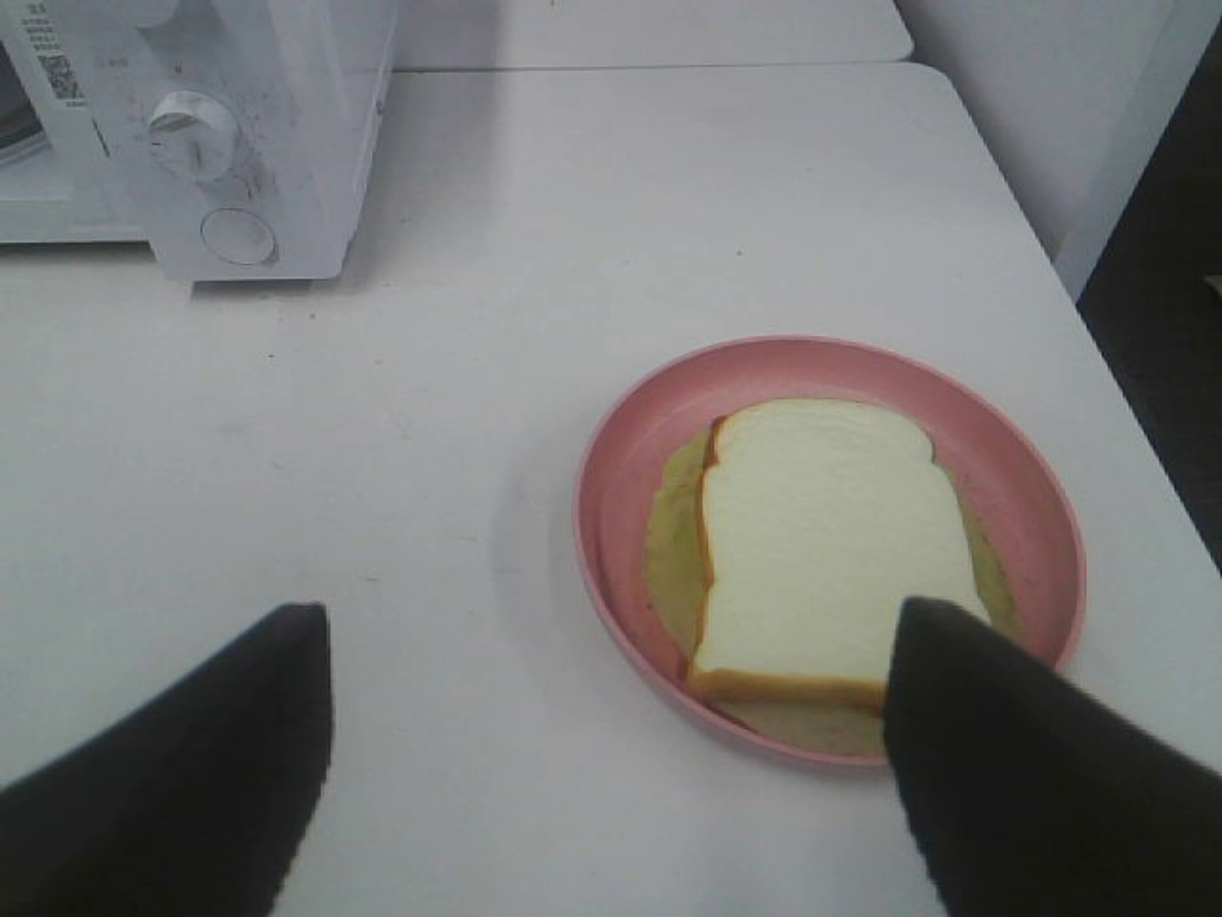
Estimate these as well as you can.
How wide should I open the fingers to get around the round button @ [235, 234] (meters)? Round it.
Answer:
about 0.04 m
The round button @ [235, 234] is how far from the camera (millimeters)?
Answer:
about 490 mm
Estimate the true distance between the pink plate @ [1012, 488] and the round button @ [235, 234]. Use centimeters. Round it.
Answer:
about 39 cm
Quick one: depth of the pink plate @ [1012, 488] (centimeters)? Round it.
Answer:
about 42 cm
